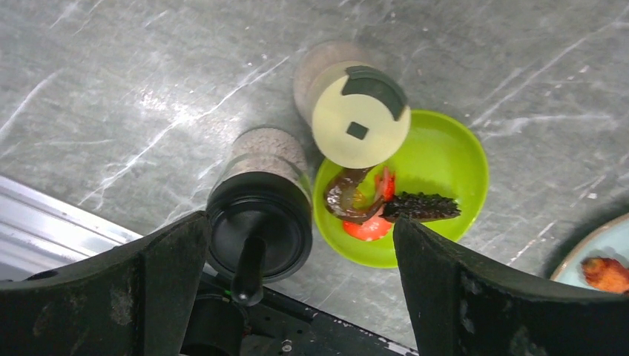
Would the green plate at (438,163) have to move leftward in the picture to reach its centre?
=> yes
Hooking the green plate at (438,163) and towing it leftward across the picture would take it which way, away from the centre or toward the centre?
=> toward the centre
